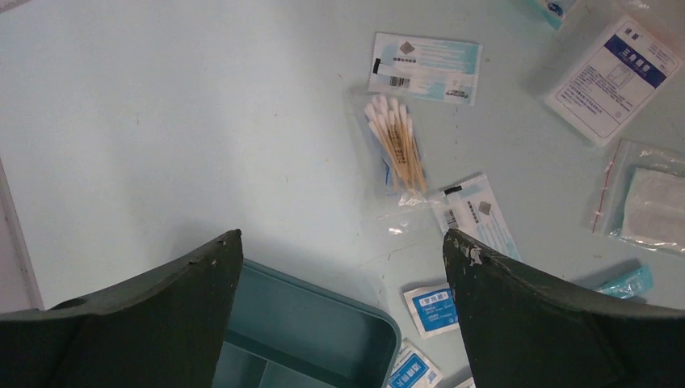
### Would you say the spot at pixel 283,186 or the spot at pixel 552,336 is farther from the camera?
the spot at pixel 283,186

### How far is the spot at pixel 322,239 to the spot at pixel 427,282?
~0.110 m

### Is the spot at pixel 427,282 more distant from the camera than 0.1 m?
yes

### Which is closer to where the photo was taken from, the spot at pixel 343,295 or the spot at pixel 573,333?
the spot at pixel 573,333

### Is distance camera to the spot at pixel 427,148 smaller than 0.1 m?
no

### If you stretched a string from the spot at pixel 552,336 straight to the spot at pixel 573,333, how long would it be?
~0.007 m

